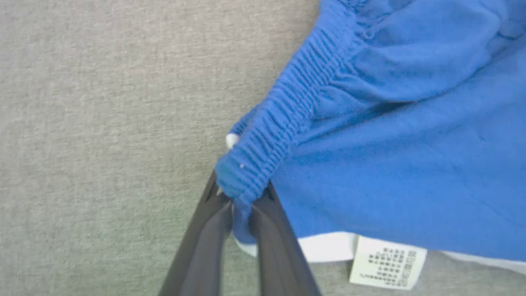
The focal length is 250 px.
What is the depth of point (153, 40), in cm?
14.7
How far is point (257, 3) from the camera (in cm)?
14.9
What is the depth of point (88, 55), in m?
0.15
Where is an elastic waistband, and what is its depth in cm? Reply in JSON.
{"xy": [297, 97], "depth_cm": 11.4}
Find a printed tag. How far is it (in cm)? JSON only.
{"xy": [388, 270], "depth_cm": 11.0}
